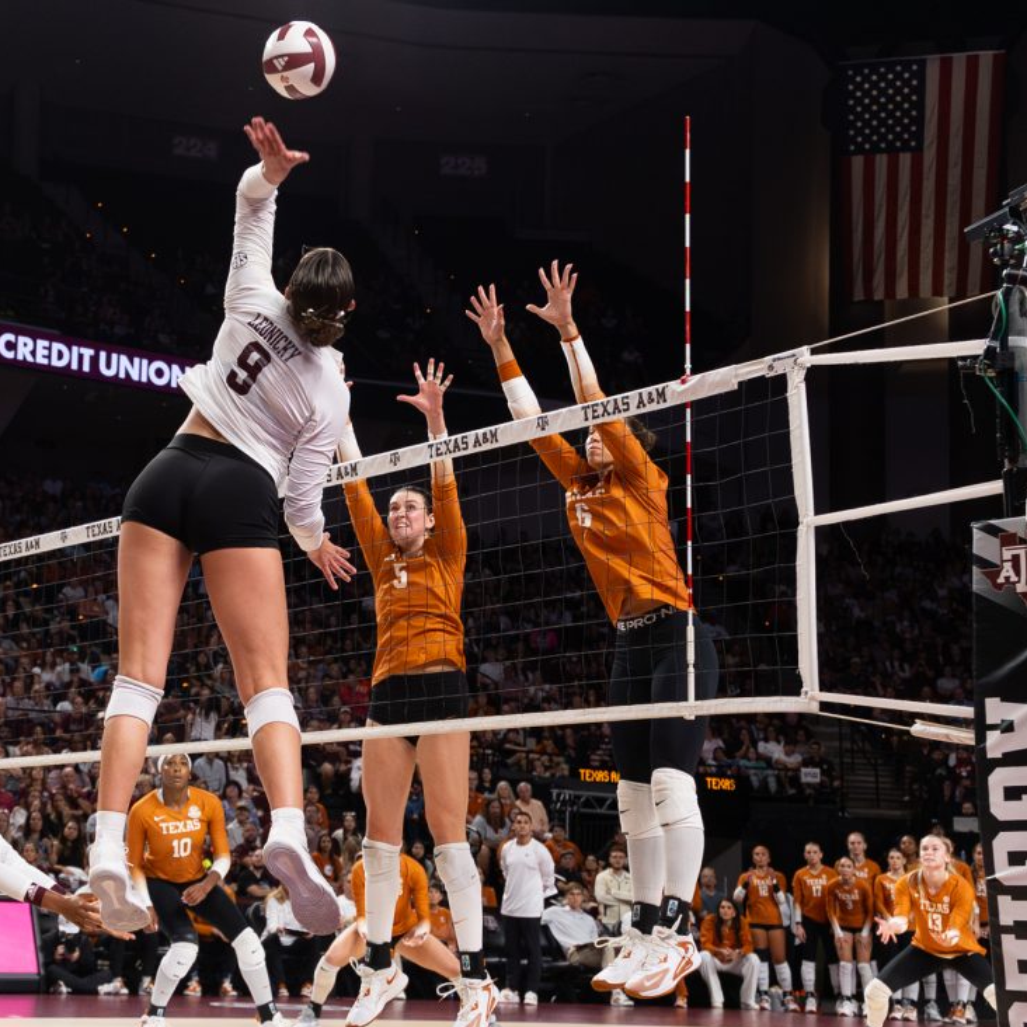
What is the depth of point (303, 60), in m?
5.27
